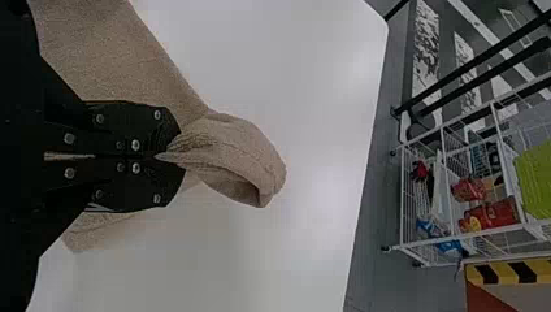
1. Tell me the distance from the camera to the surface at (x=207, y=200). Use m. Just the number.
0.31
2. Am I right that the surface at (x=199, y=85) is closer to the camera than the surface at (x=447, y=112), or not? True or false?
True.
3. What margin of depth does the surface at (x=416, y=60) have over the surface at (x=378, y=117) (m)? Just the number.
0.68
4. Find the distance between the surface at (x=121, y=238) and the camera. Use m. Just the number.
0.26
5. camera to the surface at (x=408, y=38) distance pls
Use m. Just the number.
2.86
6. Measure how far the surface at (x=416, y=60) and the surface at (x=447, y=112) are from each other. Use m. Just the number.
0.58
7. Let me check the distance from the surface at (x=199, y=85) to the surface at (x=408, y=38). Use m. Just the number.
3.07
